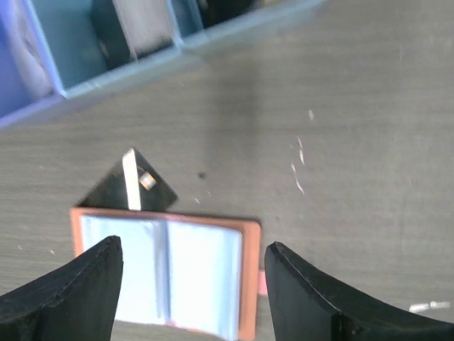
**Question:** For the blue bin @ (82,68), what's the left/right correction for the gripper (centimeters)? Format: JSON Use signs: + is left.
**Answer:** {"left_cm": 7.2}

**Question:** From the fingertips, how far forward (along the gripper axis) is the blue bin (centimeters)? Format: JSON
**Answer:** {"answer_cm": 13.1}

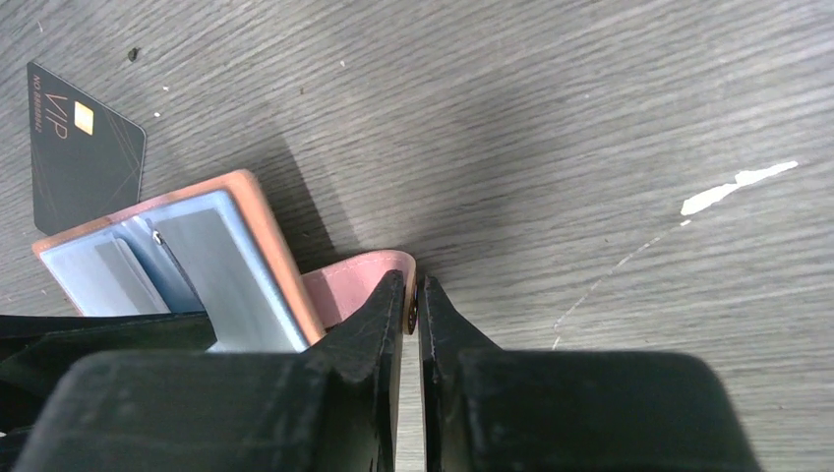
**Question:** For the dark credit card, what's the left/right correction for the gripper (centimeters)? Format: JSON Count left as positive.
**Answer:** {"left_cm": 13.1}

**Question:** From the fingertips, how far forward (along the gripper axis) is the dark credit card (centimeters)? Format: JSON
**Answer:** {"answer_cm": 5.5}

